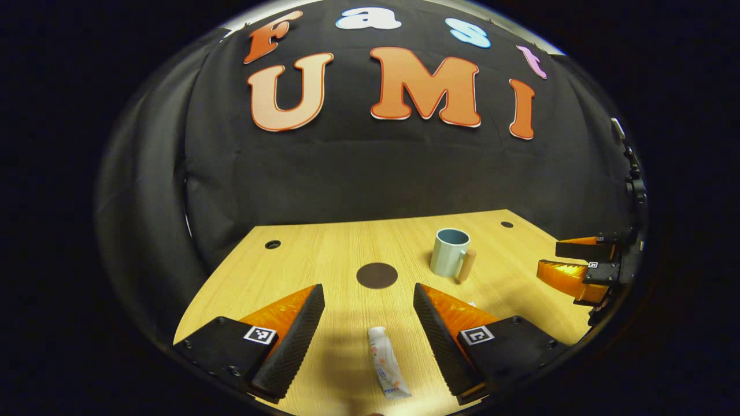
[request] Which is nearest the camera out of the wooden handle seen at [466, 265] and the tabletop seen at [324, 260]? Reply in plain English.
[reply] Of the tabletop seen at [324, 260] and the wooden handle seen at [466, 265], the one nearer the lens is the wooden handle.
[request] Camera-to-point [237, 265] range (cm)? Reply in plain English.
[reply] Point [237, 265] is at a depth of 38.4cm.
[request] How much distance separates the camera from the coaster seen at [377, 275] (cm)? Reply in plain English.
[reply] The scene depth at the coaster seen at [377, 275] is 38.4cm.
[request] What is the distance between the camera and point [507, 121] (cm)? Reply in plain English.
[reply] The distance between the camera and point [507, 121] comes out to 48.1cm.
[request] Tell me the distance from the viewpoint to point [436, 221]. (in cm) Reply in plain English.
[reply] In camera coordinates, point [436, 221] has a depth of 63.0cm.
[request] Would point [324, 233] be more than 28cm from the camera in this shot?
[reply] yes
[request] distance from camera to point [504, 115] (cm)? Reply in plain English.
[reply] The scene depth at point [504, 115] is 46.9cm.
